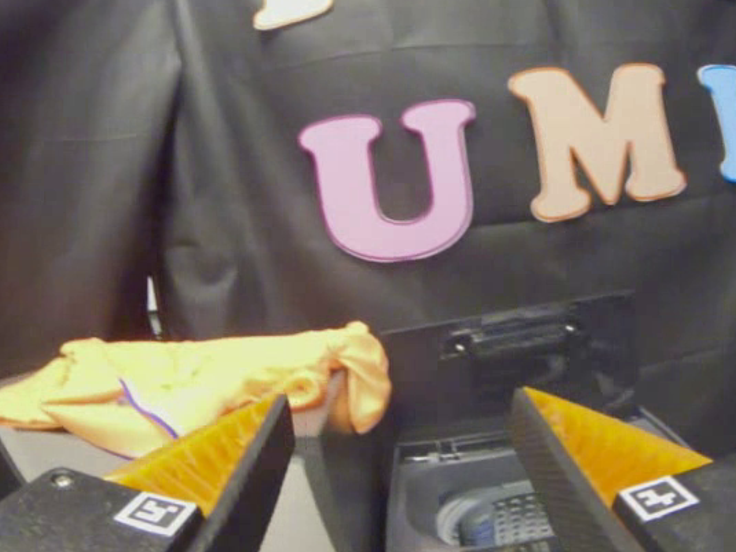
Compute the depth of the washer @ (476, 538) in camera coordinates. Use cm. Approximately 41.2 centimeters.
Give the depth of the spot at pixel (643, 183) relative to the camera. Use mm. Approximately 690 millimeters.
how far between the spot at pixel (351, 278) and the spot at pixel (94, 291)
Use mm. Approximately 452 millimeters.
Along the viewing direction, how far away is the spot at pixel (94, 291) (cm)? Approximately 64.1 centimeters.
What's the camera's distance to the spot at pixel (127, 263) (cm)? Approximately 71.0 centimeters.
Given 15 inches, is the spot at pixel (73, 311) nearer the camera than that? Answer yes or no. No.
